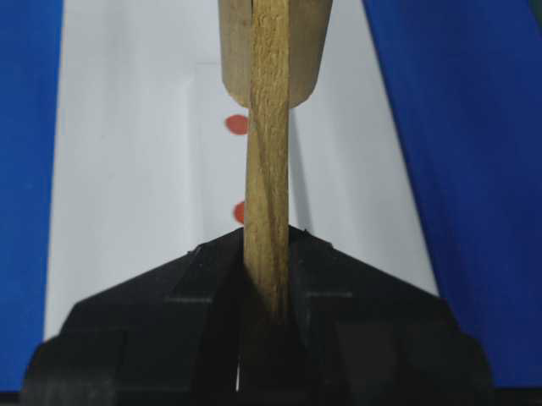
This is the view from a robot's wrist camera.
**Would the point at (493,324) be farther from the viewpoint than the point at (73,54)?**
no

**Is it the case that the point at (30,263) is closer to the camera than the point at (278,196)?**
no

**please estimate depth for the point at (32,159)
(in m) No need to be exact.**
0.36 m

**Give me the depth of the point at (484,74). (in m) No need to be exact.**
0.40 m

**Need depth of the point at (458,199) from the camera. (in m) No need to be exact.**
0.37 m

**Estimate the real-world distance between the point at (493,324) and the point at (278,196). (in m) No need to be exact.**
0.26 m

